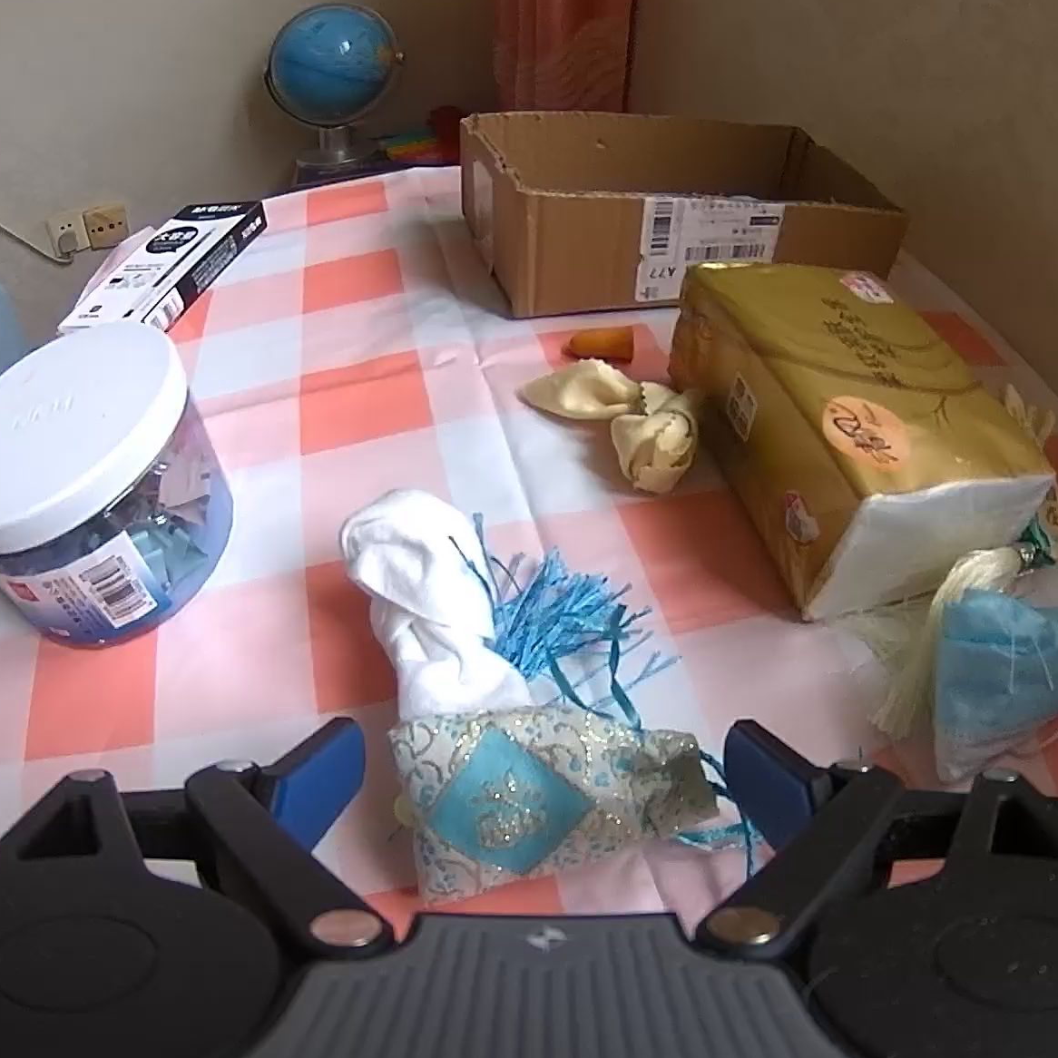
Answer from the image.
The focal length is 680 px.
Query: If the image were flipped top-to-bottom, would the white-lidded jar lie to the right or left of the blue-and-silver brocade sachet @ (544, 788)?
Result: left
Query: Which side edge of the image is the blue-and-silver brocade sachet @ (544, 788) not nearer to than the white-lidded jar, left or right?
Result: left
